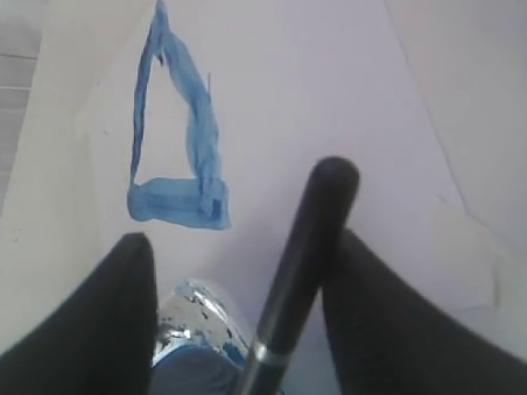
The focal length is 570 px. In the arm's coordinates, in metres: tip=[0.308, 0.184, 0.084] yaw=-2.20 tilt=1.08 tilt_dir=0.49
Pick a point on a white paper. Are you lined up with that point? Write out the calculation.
White paper: pixel (320, 42)
Spot straight below the gripper: (481, 251)
Gap right in the picture ≈ -0.069 m
Gap up in the picture ≈ 0.070 m
Picture right, in the arm's axes = (cos(yaw), sin(yaw)) = (cos(-2.20), sin(-2.20)) = (-0.589, -0.808)
Picture up, in the arm's axes = (-sin(yaw), cos(yaw)) = (0.808, -0.589)
Move = gap right × picture right + gap up × picture up = -0.069 × (-0.589, -0.808) + 0.070 × (0.808, -0.589) = (0.097, 0.015) m
Target = tip + move = (0.308, 0.184) + (0.097, 0.015) = (0.405, 0.199) m
Distance to move = √(0.097² + 0.015²) = 0.098 m
Lined up (within 0.02 m)? 0.098 ≥ 0.02, so no
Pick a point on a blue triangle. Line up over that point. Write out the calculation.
Blue triangle: pixel (170, 141)
Spot straight below the gripper: (481, 251)
Gap right in the picture ≈ -0.199 m
Gap up in the picture ≈ 0.029 m
Picture right, in the arm's axes = (cos(yaw), sin(yaw)) = (cos(-2.20), sin(-2.20)) = (-0.589, -0.808)
Picture up, in the arm's axes = (-sin(yaw), cos(yaw)) = (0.808, -0.589)
Move = gap right × picture right + gap up × picture up = -0.199 × (-0.589, -0.808) + 0.029 × (0.808, -0.589) = (0.141, 0.144) m
Target = tip + move = (0.308, 0.184) + (0.141, 0.144) = (0.449, 0.328) m
Distance to move = √(0.141² + 0.144²) = 0.202 m
Lined up to begin with (within 0.02 m)? 0.202 ≥ 0.02, so no
